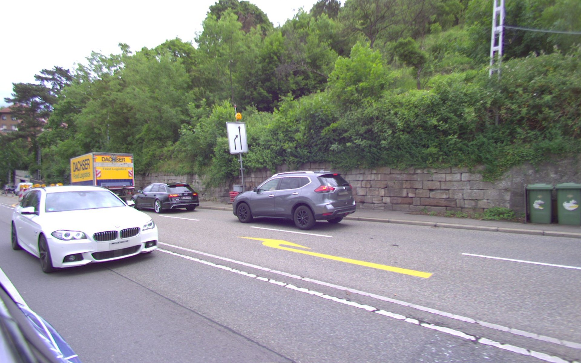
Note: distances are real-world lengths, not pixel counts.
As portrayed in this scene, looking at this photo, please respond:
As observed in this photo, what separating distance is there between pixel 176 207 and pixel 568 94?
1492cm

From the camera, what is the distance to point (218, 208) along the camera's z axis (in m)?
15.7

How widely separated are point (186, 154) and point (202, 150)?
58.1 inches

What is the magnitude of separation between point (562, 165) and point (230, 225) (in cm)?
987

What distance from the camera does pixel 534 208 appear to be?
869 cm

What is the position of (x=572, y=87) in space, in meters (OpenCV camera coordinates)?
(8.18, -2.58, 8.63)

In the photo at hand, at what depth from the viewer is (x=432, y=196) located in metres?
10.5

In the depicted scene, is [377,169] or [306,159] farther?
[306,159]

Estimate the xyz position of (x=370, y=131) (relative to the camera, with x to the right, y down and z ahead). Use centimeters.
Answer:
(337, -190, 1209)

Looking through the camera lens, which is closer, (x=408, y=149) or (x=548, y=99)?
(x=548, y=99)

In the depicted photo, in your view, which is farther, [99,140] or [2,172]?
[2,172]

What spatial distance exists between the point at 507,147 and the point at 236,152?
1161cm

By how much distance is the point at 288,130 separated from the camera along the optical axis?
14712 millimetres

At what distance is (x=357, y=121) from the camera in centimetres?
1256

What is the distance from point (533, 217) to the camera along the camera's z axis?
8.24 metres

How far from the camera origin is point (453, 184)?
10016mm

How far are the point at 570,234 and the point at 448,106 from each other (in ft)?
16.3

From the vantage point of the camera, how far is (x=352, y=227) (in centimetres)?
913

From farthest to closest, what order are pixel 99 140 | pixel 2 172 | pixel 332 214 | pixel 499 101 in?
pixel 2 172, pixel 99 140, pixel 499 101, pixel 332 214

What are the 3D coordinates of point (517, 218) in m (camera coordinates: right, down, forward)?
(6.77, 1.07, 8.82)

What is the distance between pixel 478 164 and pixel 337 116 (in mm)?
5148

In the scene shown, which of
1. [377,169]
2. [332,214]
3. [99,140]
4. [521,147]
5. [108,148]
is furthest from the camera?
[99,140]

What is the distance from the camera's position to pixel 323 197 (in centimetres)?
837
